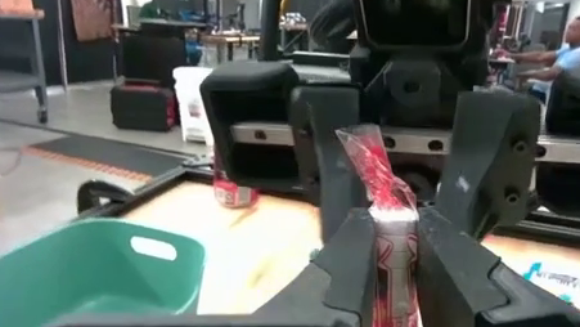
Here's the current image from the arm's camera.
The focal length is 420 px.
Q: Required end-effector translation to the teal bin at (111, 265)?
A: Left: 23.7 centimeters, down: 17.4 centimeters, forward: 23.0 centimeters.
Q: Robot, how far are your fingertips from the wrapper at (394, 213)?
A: Roughly 0.9 centimeters.
